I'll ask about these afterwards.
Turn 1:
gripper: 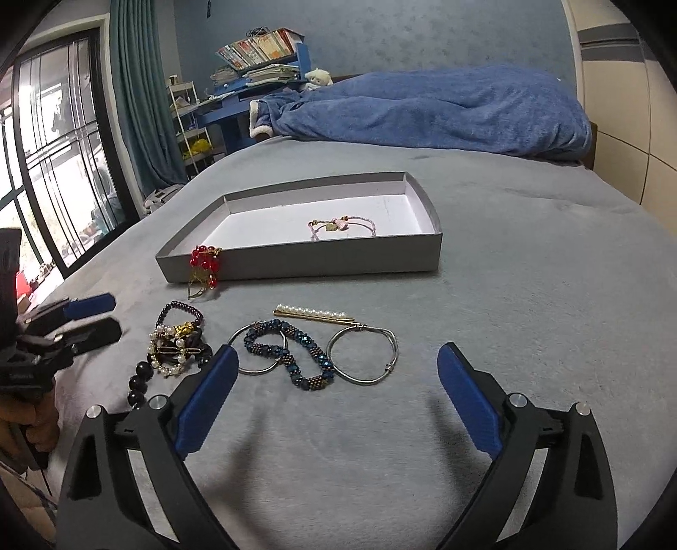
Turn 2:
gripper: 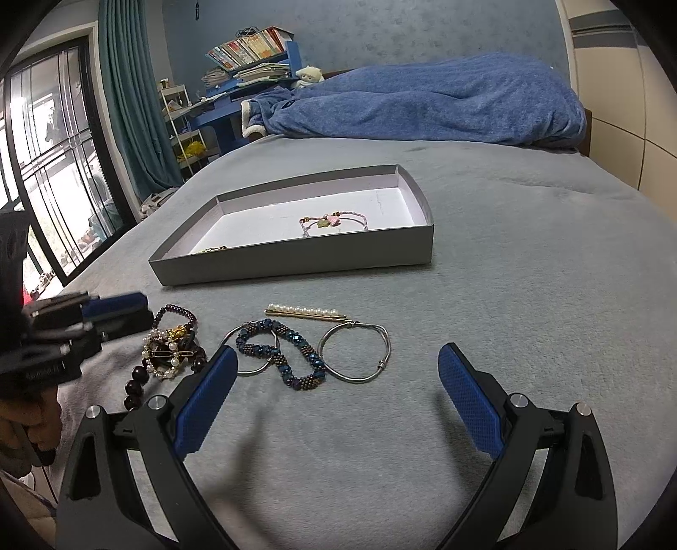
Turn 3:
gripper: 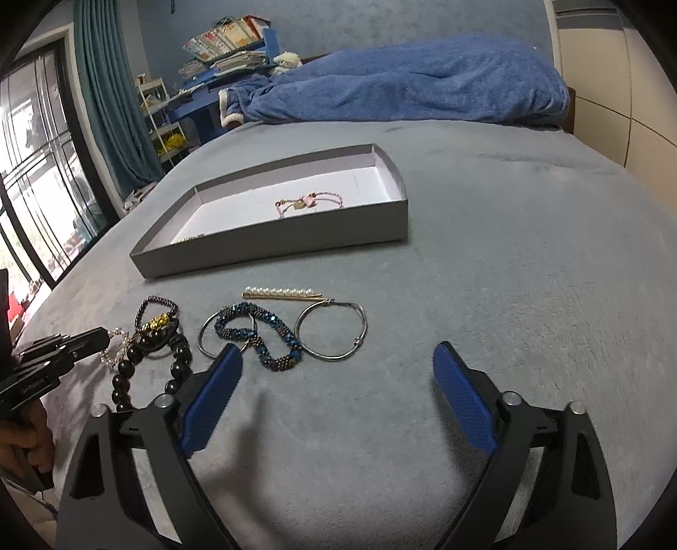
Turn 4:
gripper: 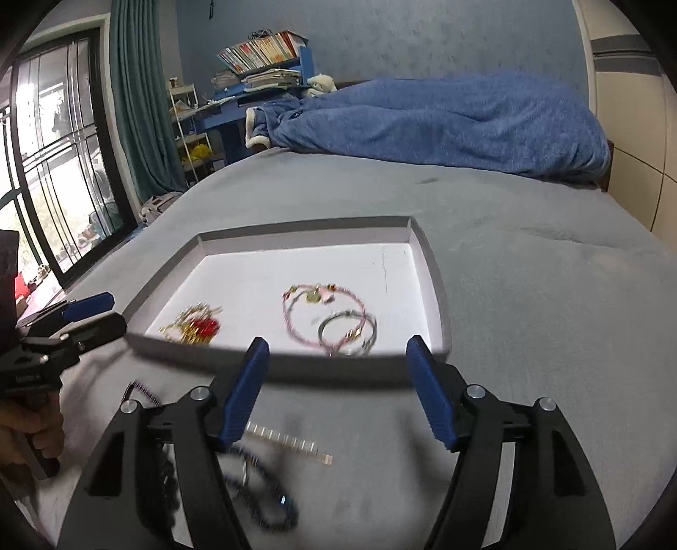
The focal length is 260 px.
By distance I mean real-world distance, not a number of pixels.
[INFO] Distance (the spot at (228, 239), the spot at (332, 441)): 29 centimetres.
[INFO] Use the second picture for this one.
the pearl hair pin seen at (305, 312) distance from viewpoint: 19 centimetres.
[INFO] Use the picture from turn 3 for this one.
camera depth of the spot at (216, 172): 54 centimetres.
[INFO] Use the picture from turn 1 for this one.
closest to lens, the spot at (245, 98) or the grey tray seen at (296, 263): The grey tray seen at (296, 263).
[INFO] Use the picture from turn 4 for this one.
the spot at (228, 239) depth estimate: 33 centimetres.
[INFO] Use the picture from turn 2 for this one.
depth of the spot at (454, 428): 11 centimetres.
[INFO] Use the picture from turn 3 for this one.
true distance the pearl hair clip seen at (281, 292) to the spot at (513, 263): 19 centimetres.
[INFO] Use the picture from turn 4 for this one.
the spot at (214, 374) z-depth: 19 centimetres.
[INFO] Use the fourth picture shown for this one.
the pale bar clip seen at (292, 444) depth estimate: 14 centimetres.
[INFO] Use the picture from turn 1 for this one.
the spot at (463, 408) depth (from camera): 8 centimetres.
